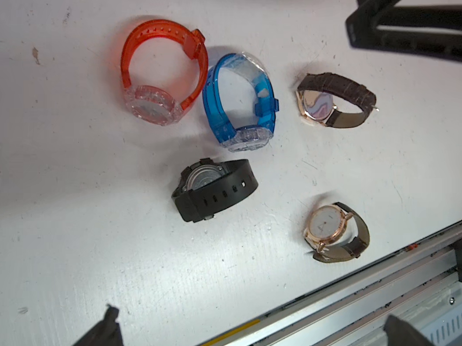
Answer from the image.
If fog creeps into the image from the bottom edge, which of the orange watch seen at (x=152, y=109) or the gold-case watch seen at (x=328, y=226) is swallowed first?
the gold-case watch

If a bug swapped left and right in a detector, which object would it wrongly call the right one, the orange watch seen at (x=152, y=109) or the gold-case watch seen at (x=328, y=226)?
the orange watch

Seen from behind a backlit sign showing this photo, does the gold-case watch seen at (x=328, y=226) appear to the right or left of the orange watch seen at (x=152, y=109)?
left

